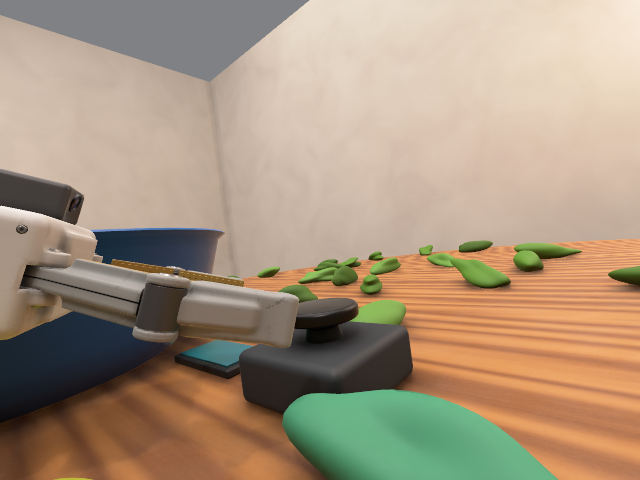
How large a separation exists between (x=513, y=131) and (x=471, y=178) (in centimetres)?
29.2

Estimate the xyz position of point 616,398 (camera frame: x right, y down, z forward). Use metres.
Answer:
(0.194, 0.104, 0.208)

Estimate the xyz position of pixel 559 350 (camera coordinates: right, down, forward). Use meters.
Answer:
(0.218, 0.101, 0.290)

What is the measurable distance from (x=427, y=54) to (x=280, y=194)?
1.484 metres

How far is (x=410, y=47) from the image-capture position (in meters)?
1.906

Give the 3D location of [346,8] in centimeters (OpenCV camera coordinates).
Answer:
(18.0, -157.6, 216.6)

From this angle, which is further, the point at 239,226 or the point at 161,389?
the point at 239,226

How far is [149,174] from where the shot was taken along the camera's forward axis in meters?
2.738

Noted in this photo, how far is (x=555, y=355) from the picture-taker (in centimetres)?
28.1

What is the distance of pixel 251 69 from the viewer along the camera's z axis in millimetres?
2847

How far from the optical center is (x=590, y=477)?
0.150 m

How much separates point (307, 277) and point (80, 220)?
2196 millimetres

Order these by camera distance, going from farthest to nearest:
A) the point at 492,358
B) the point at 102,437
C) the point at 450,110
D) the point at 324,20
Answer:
1. the point at 324,20
2. the point at 450,110
3. the point at 492,358
4. the point at 102,437

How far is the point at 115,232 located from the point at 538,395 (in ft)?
1.212

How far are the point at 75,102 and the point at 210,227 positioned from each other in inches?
54.86

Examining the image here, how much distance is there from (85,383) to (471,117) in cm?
193.2

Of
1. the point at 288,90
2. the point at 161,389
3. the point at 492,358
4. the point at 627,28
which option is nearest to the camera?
the point at 492,358

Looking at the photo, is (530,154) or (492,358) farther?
(530,154)

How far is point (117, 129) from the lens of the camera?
2586 mm

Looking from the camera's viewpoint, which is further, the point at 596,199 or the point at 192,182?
the point at 192,182

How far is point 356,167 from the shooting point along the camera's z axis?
7.295ft

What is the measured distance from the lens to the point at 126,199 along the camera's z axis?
258.2 cm

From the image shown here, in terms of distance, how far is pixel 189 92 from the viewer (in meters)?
3.103
